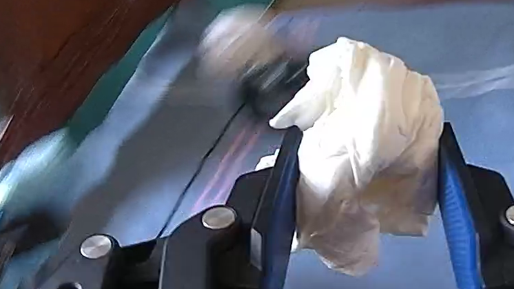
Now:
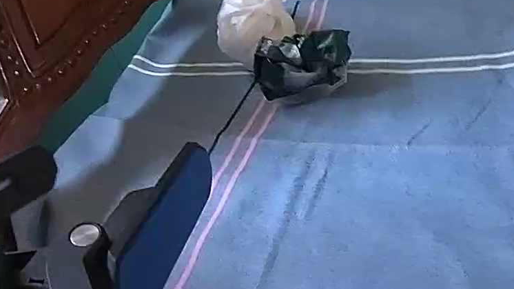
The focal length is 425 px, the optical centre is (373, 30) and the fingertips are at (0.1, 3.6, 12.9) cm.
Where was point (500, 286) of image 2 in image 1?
out of view
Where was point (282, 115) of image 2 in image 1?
[266, 137]
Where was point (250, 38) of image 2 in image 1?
[237, 60]
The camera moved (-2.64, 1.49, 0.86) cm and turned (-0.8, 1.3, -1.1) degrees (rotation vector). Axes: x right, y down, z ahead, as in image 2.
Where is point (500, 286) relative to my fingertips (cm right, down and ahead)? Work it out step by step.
Match in image 1: out of view, so can't triangulate
Estimated depth ≈ 17.5 cm
Right of the camera ≈ 6.3 cm
Down from the camera ≈ 12.6 cm
Offset = (right, down, depth) − fingertips = (6.3, 12.6, 17.5) − (0.1, 3.6, 12.9) = (6.2, 9.0, 4.6) cm
Between the fingers? no
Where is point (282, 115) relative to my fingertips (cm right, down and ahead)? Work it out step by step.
Match in image 1: (266, 137)
Lens distortion: too large to triangulate
Estimated depth ≈ 31.7 cm
Right of the camera ≈ -6.9 cm
Down from the camera ≈ 6.6 cm
Offset = (right, down, depth) − fingertips = (-6.9, 6.6, 31.7) − (0.1, 3.6, 12.9) = (-7.0, 3.0, 18.8) cm
Between the fingers? no
